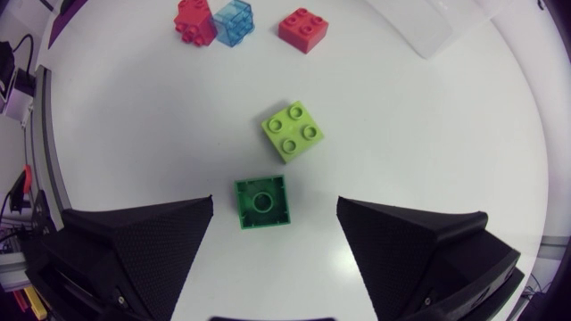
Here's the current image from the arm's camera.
quick check: pixel (307, 64) or pixel (224, 25) closer to cam?
Answer:
pixel (224, 25)
Checking: how far is pixel (402, 170) from my camera right now? Round it.
Answer:
Roughly 6 inches.
I want to know how far pixel (445, 139) is from the camera. Round it.
Answer:
Roughly 6 inches.
